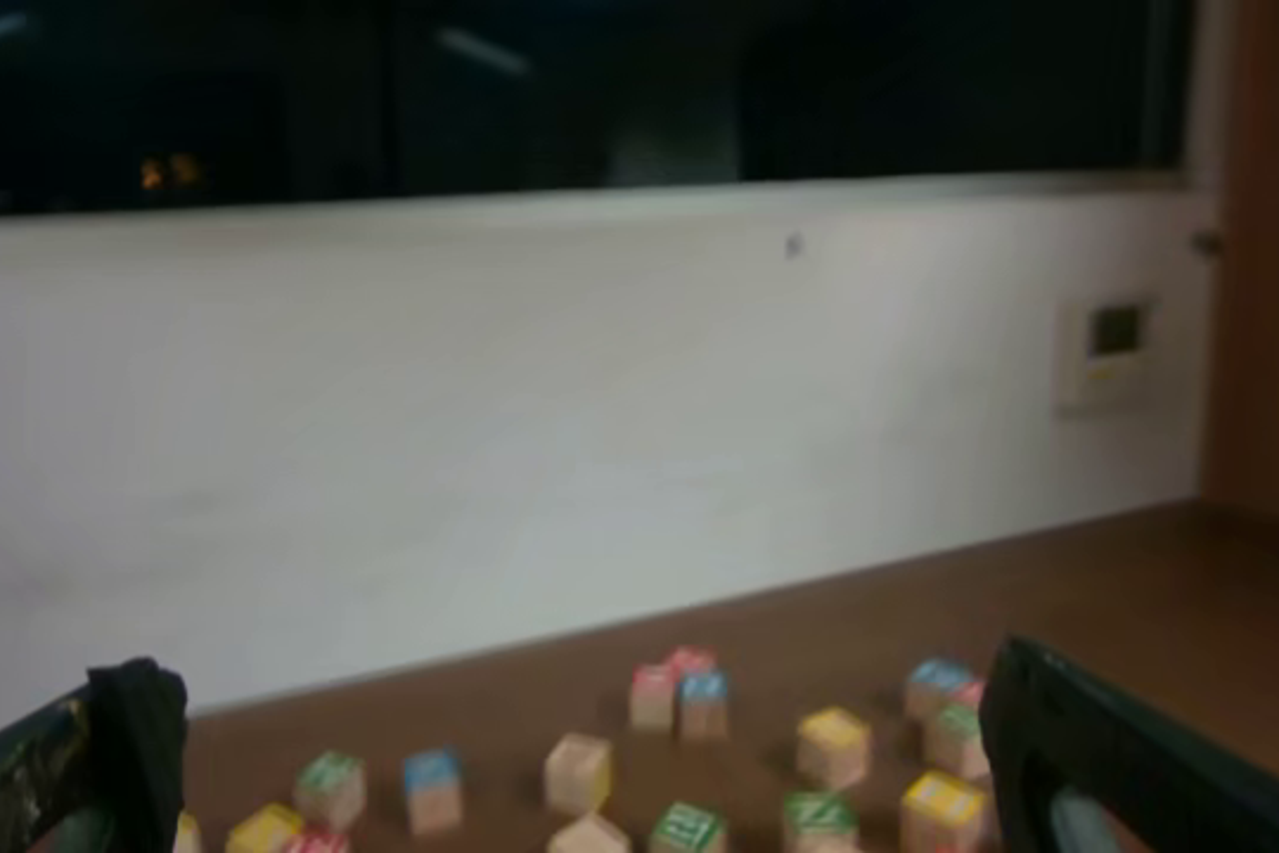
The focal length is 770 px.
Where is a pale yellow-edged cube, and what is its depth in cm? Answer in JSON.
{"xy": [832, 733], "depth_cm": 48.0}
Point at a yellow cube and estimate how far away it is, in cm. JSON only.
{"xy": [280, 821], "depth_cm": 43.5}
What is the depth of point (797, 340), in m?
0.73
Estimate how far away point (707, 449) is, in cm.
71.7
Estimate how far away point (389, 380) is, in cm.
61.4
